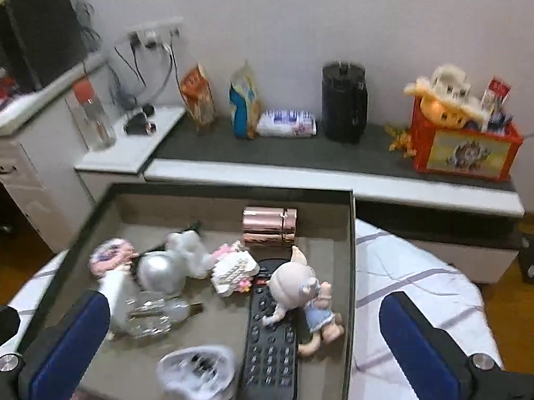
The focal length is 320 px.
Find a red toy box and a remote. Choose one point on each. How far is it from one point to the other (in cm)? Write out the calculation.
Red toy box: pixel (445, 150), depth ≈ 76.7 cm
Remote: pixel (267, 390), depth ≈ 21.6 cm
Offset across the image ≈ 61.9 cm
Depth offset = 76.7 - 21.6 = 55.1 cm
Total distance = √(offset across the image² + depth offset²) = √(61.9² + 55.1²) = 82.9 cm
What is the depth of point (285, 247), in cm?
31.8
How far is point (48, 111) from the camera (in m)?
0.91
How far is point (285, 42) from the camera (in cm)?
93.6
